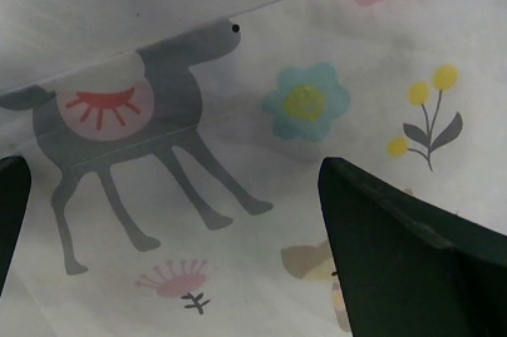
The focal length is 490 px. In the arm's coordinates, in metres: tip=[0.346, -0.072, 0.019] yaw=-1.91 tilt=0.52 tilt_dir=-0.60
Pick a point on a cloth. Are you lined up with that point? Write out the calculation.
Cloth: at (441, 68)
Spot straight below the gripper: (173, 163)
Gap right in the image ≈ 0.081 m
Gap up in the image ≈ 0.029 m
Image right, in the arm's axes = (cos(yaw), sin(yaw)) = (cos(-1.91), sin(-1.91)) = (-0.333, -0.943)
Image up, in the arm's axes = (-sin(yaw), cos(yaw)) = (0.943, -0.333)
Move = gap right * image right + gap up * image up = 0.081 * (-0.333, -0.943) + 0.029 * (0.943, -0.333) = (0.000, -0.086) m
Target = tip + move = (0.346, -0.072) + (0.000, -0.086) = (0.346, -0.158) m
Length of the move = sqrt(0.000^2 + (-0.086)^2) = 0.086 m
Lined up (within 0.02 m)? 0.086 >= 0.02, so no
